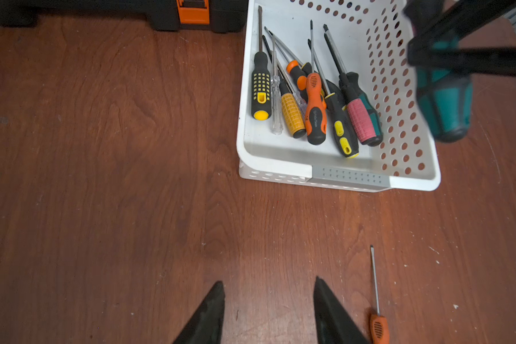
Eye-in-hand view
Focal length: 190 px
Depth-wise, along the approach, the small orange screwdriver at (379,323) lies in front of the fingers by 2.5 inches.
In the left-right direction, the small orange screwdriver at (379,323) is displaced from the claw by 4.9 inches right.
